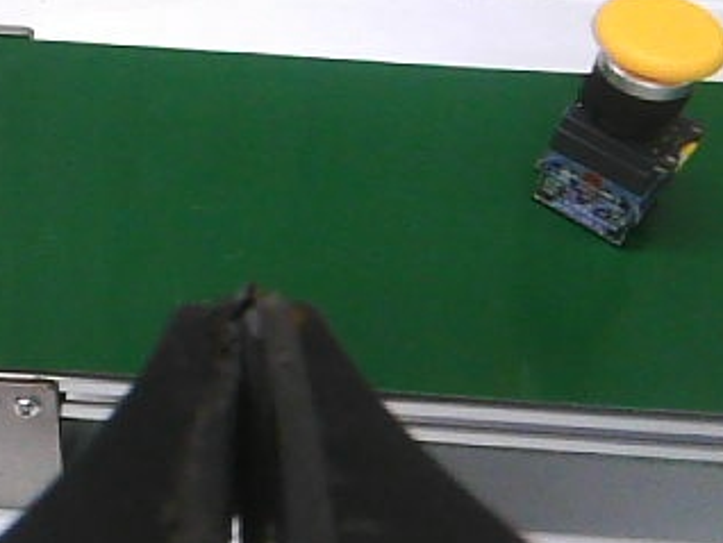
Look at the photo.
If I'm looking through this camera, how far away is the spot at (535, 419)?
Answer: Maybe 333 mm.
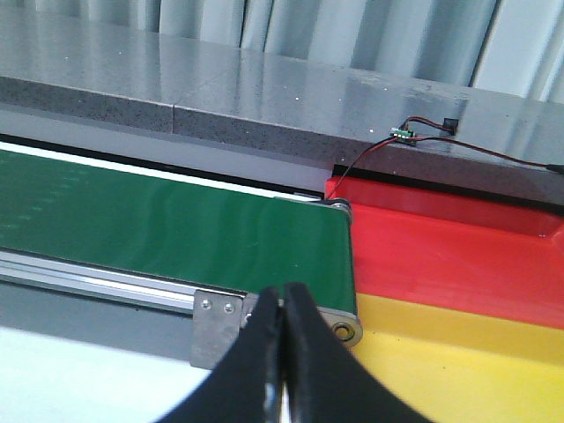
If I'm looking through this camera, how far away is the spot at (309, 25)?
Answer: Maybe 1111 mm.
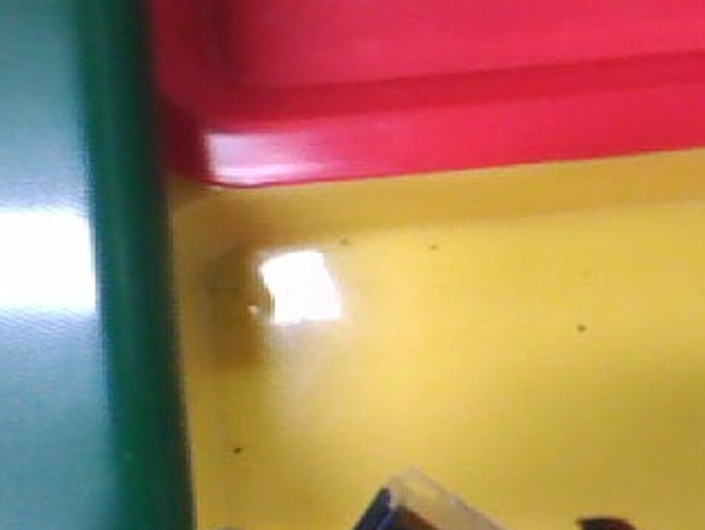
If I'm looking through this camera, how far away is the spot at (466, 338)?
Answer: Maybe 259 mm.
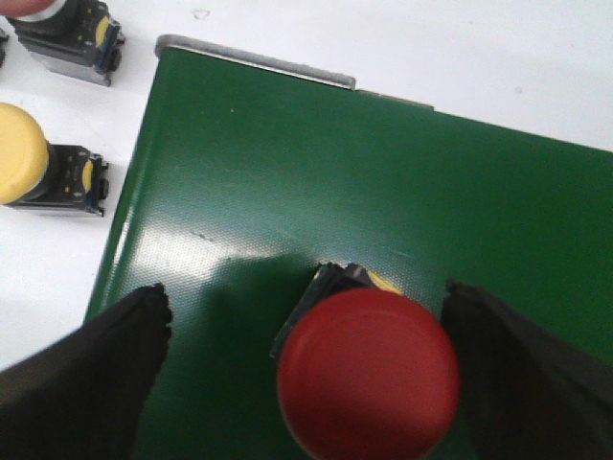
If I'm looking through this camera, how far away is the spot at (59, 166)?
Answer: Maybe 200 mm.
